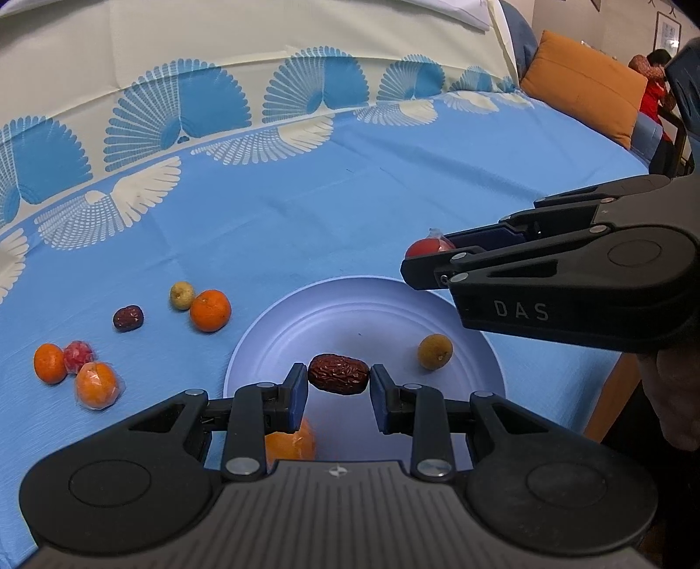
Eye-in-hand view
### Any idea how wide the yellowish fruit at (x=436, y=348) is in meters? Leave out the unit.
0.028

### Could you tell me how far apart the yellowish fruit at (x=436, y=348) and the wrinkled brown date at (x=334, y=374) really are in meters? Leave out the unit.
0.110

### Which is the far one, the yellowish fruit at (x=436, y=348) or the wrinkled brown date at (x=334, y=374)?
yellowish fruit

